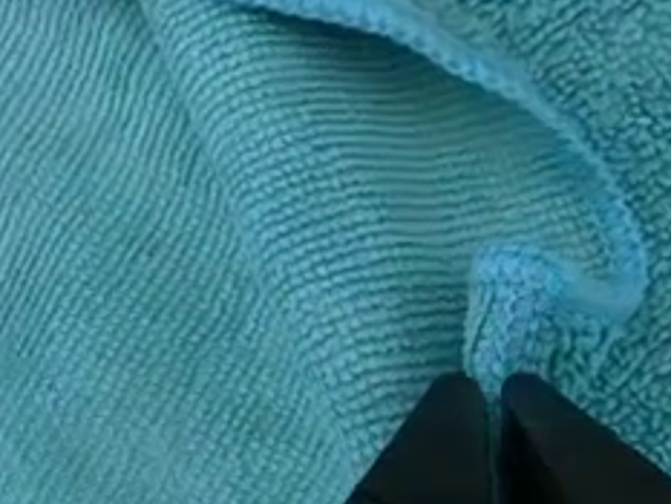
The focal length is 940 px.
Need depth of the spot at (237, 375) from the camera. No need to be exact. roughly 14 cm
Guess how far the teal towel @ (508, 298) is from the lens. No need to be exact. roughly 12 cm
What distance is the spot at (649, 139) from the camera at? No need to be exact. roughly 12 cm
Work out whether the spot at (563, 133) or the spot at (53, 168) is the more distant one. the spot at (53, 168)
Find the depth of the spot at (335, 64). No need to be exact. roughly 13 cm
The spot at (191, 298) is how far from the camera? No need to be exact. roughly 14 cm
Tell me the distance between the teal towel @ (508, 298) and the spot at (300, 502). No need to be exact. roughly 4 cm
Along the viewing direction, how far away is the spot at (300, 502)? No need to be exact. roughly 13 cm
